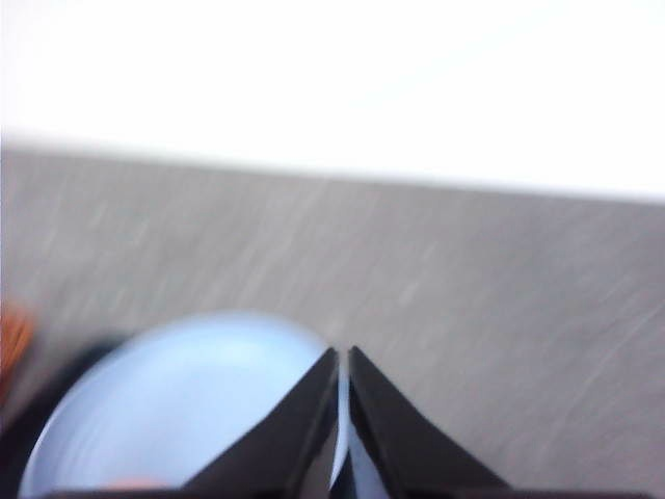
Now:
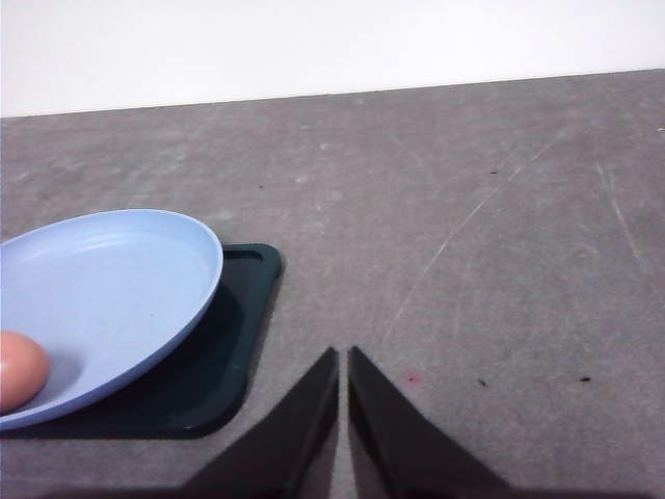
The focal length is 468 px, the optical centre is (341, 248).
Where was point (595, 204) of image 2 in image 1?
out of view
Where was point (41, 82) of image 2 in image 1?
[162, 127]
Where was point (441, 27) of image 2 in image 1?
[562, 138]
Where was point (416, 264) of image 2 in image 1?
[536, 440]
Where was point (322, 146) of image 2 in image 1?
[429, 250]
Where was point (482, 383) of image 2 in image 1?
out of view
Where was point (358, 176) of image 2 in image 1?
[469, 300]
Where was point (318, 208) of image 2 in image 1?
[429, 336]
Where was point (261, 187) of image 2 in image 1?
[370, 294]
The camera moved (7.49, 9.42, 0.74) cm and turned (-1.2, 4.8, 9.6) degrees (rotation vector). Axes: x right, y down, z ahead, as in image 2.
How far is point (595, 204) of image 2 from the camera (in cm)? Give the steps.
Match in image 1: out of view, so can't triangulate
Depth ≈ 38.4 cm
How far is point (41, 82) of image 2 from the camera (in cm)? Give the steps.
Match in image 1: (162, 127)
Lens distortion: small
With the camera's turn undone = (162, 127) rotated by (1.2, -4.8, -9.6) degrees = (95, 148)
Shift in y = 148 - 82 = 66 px
Pixels from centre = 148 - 248 = -100 px
Depth = (focal length × move down - pixels from centre × move ahead) / shift = (468 × 9.42 - (-100) × 0.74) / 66 = (4408.56 - (-74)) / 66 = 4482.56 / 66 = 67.9 cm
